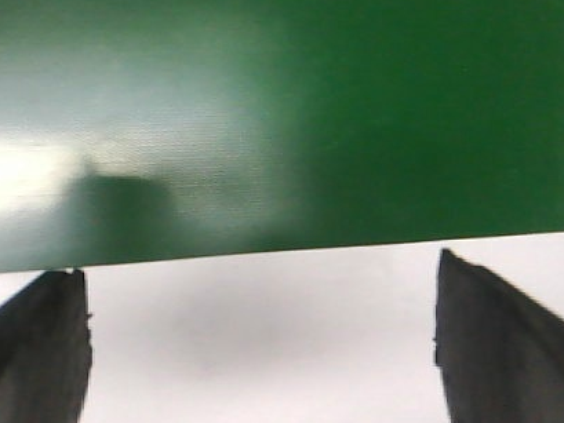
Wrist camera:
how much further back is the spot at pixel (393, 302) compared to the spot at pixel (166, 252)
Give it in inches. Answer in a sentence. The distance from the camera to the spot at pixel (393, 302) exceeds that to the spot at pixel (166, 252) by 3.3 inches.
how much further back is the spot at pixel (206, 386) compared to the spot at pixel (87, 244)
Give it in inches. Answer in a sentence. The distance from the camera to the spot at pixel (206, 386) exceeds that to the spot at pixel (87, 244) by 2.8 inches.
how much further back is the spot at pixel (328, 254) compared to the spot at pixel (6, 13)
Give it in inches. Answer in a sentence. The distance from the camera to the spot at pixel (328, 254) exceeds that to the spot at pixel (6, 13) by 3.7 inches.
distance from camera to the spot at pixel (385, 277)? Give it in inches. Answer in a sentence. Along the camera's viewing axis, the spot at pixel (385, 277) is 12.1 inches out.
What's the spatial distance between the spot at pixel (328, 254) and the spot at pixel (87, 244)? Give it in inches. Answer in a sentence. Measured point to point, the spot at pixel (328, 254) and the spot at pixel (87, 244) are 4.7 inches apart.
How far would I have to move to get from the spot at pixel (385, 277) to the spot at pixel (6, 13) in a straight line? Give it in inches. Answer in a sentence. The actual distance between the spot at pixel (385, 277) and the spot at pixel (6, 13) is close to 7.4 inches.
